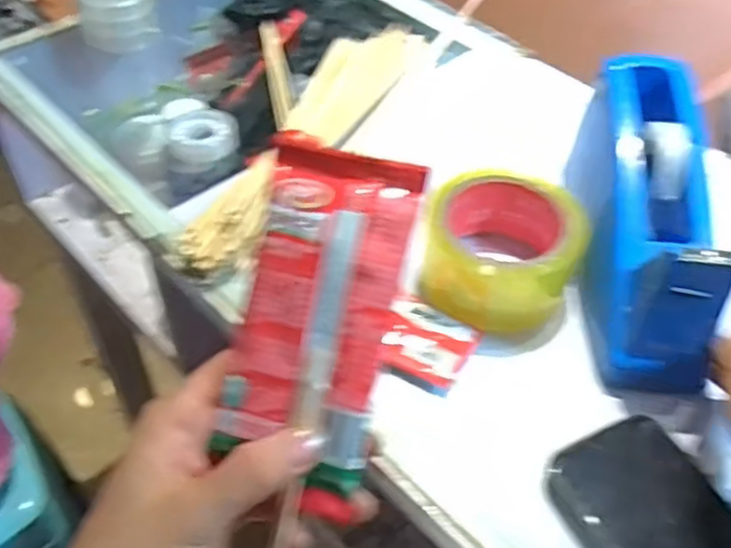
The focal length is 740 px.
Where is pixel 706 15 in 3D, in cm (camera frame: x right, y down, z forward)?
(40.1, -30.4, 86.7)

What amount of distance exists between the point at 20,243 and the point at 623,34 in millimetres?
1318

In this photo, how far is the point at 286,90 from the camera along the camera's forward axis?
62.3 centimetres

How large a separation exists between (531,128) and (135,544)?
20.59 inches

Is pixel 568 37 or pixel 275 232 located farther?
pixel 568 37

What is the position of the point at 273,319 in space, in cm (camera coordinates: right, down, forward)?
(-3.5, 1.7, 28.5)

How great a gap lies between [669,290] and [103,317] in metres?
0.665

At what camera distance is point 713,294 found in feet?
1.314

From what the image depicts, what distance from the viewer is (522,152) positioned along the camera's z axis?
0.658 m

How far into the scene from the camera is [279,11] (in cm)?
78.6

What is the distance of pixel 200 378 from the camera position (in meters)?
0.295

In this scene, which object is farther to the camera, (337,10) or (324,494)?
(337,10)

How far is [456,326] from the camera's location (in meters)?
0.467

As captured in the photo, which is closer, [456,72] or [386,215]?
[386,215]

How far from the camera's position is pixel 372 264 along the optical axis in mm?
278

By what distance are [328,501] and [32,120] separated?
1.580 ft

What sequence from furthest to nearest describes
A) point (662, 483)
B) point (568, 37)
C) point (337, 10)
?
point (568, 37)
point (337, 10)
point (662, 483)

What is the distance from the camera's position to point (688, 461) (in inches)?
15.81

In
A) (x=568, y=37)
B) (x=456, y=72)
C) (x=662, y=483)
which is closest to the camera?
(x=662, y=483)

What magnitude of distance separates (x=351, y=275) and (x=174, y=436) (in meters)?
0.092

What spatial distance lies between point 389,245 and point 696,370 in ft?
0.793

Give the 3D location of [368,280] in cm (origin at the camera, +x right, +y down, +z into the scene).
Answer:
(0.1, 0.3, 27.8)

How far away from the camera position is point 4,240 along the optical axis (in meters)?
1.605
